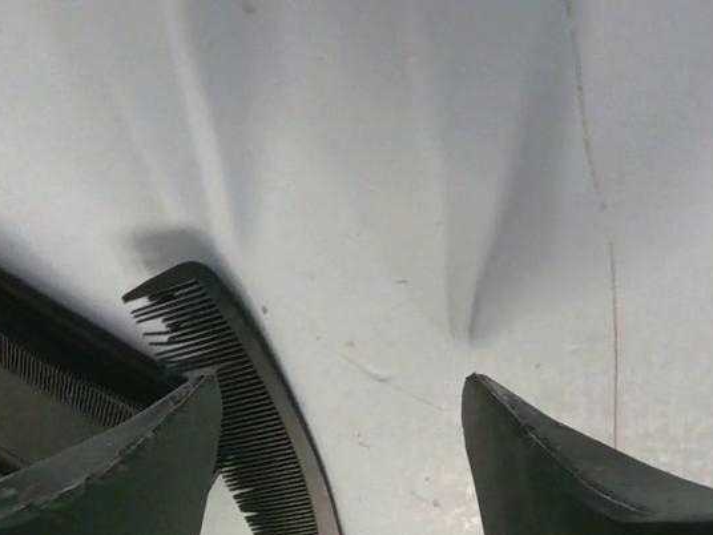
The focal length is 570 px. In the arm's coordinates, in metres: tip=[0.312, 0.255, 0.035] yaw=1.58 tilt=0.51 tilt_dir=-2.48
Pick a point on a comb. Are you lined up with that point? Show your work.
Comb: at (202, 332)
Going straight down, the gripper lands at: (363, 350)
Gap right in the image ≈ -0.051 m
Gap up in the image ≈ -0.001 m
Image right, in the arm's axes = (cos(yaw), sin(yaw)) = (cos(1.58), sin(1.58)) = (-0.009, 1.000)
Image up, in the arm's axes = (-sin(yaw), cos(yaw)) = (-1.000, -0.009)
Move = gap right × image right + gap up × image up = -0.051 × (-0.009, 1.000) + (-0.001) × (-1.000, -0.009) = (0.001, -0.051) m
New position = tip + move = (0.312, 0.255) + (0.001, -0.051) = (0.313, 0.204) m
Distance to move = √(0.001² + (-0.051)²) = 0.051 m
Lined up (within 0.02 m)? 0.051 ≥ 0.02, so no
